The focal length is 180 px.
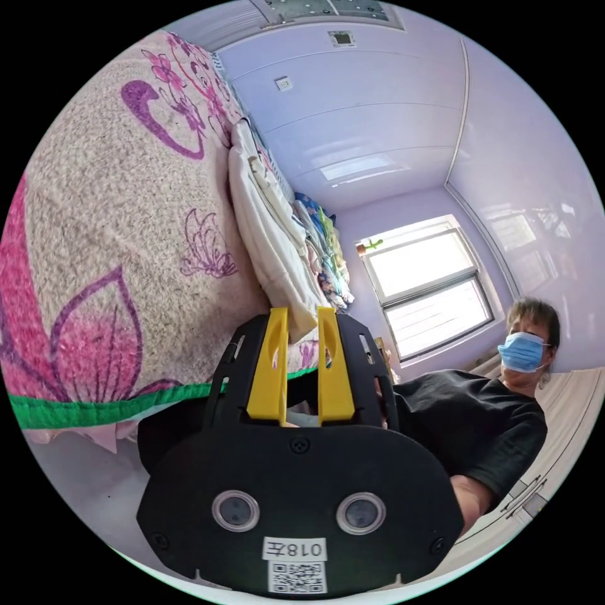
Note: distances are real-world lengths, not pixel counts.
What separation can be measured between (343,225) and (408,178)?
1.33 m

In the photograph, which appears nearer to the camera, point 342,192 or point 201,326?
point 201,326

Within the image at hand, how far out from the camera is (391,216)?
7.544 feet

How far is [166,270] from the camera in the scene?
9.1 cm

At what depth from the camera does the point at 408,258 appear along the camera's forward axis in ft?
7.17

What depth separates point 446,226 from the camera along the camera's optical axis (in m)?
2.09

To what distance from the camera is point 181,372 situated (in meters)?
0.11

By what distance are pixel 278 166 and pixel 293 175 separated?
228 mm

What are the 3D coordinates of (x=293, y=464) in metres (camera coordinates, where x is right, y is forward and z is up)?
(-0.003, 0.040, -0.047)

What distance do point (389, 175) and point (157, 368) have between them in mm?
2966

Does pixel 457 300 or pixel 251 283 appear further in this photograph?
pixel 457 300

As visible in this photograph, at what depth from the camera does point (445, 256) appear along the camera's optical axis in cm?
203.0

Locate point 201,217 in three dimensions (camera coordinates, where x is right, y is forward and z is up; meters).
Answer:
(-0.092, 0.130, 0.081)

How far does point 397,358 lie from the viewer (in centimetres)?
187.7

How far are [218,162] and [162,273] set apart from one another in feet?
0.78

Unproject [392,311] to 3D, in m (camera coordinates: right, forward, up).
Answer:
(1.204, 2.228, -0.050)

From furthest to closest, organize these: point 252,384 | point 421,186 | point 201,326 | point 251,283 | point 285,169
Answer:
point 421,186
point 285,169
point 251,283
point 201,326
point 252,384

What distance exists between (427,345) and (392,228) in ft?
5.70

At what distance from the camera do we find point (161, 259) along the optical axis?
8.7 cm

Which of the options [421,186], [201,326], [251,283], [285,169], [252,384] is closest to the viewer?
[252,384]

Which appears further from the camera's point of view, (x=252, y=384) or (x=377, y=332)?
(x=377, y=332)

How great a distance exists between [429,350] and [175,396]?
102.12 inches

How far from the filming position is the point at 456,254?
198.0 cm
